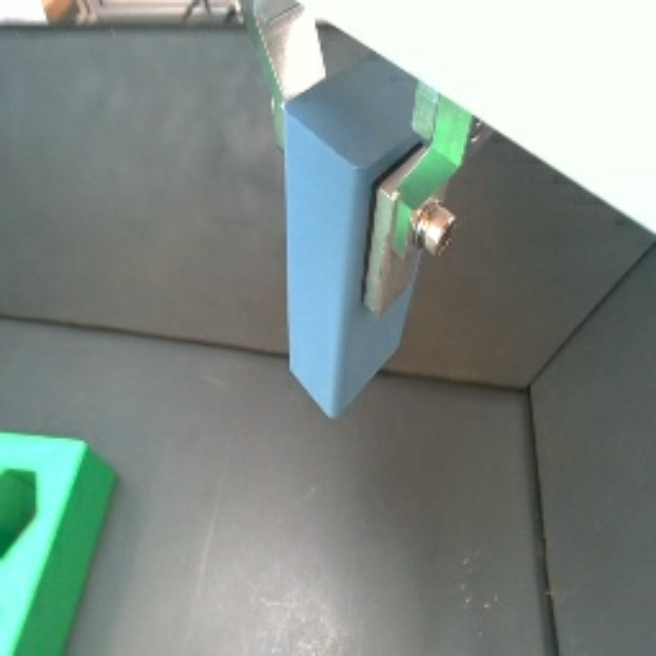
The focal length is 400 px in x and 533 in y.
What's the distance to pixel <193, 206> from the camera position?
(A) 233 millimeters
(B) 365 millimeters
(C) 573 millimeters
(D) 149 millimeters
B
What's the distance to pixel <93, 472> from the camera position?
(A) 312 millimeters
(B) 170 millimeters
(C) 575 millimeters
A
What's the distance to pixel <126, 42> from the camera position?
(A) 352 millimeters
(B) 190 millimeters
A
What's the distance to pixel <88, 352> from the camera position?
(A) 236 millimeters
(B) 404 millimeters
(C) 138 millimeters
B
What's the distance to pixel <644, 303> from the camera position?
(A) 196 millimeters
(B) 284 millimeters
B
